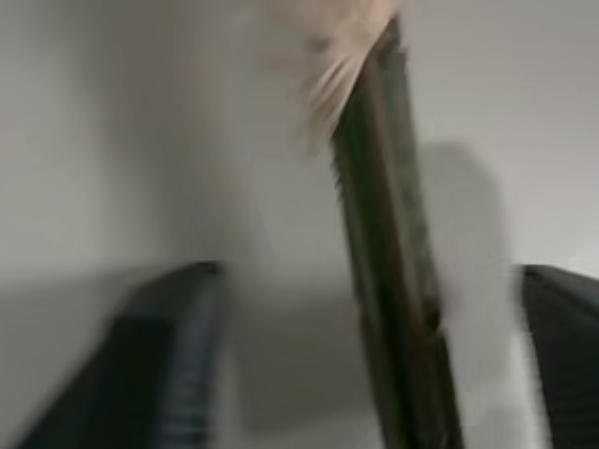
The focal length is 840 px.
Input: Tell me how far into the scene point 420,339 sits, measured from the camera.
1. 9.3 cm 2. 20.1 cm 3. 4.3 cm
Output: 1.
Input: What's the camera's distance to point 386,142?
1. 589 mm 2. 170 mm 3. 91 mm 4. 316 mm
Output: 3.
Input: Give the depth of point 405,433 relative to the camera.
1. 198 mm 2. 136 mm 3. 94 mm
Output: 3.
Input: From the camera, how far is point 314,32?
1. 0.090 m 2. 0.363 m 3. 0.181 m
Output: 1.
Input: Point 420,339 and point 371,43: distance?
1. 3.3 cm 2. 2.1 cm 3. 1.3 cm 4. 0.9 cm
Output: 1.
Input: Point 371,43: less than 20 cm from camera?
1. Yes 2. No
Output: 1.
